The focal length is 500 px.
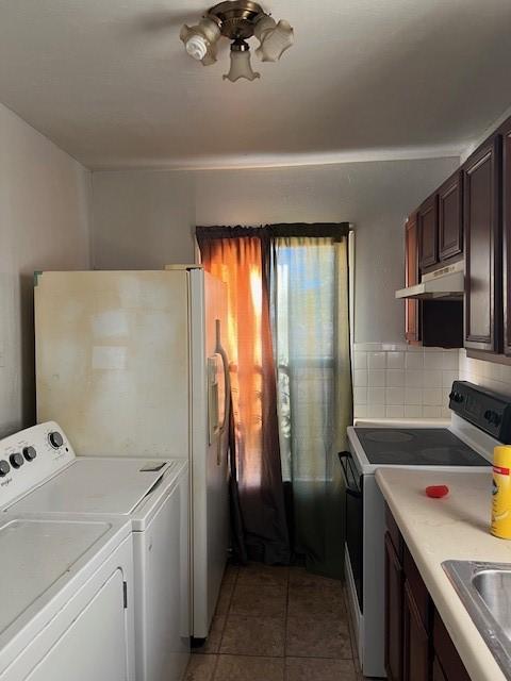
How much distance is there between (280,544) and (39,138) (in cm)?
258

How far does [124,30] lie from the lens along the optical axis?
1.60 m

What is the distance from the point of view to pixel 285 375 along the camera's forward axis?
297cm

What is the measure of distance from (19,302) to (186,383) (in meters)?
0.85

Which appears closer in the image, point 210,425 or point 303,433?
point 210,425

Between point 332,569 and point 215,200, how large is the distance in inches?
90.0

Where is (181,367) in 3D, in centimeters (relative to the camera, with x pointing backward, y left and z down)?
(-222, 33, 12)

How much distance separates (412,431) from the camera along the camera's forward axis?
2668mm

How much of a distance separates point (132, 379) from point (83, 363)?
0.23 m

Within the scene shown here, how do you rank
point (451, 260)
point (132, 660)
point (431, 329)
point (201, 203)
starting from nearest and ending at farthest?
point (132, 660) → point (451, 260) → point (431, 329) → point (201, 203)

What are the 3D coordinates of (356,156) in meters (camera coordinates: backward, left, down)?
(-2.89, -0.58, -1.06)

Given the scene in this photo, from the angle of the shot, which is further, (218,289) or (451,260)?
(218,289)

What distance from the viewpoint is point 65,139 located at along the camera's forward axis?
257cm

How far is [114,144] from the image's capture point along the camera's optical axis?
2627 mm

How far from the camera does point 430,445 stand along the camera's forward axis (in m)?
2.40

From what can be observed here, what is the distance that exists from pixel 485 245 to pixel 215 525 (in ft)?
5.95

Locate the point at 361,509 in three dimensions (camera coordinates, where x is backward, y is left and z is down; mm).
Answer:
(-2074, -438, 698)

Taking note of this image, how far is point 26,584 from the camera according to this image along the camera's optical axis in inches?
45.4

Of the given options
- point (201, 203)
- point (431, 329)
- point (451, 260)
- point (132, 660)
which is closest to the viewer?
point (132, 660)

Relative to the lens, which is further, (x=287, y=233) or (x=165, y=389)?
(x=287, y=233)

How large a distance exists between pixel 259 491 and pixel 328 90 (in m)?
2.16

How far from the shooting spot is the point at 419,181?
2.92 m

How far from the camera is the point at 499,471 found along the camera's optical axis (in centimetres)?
135
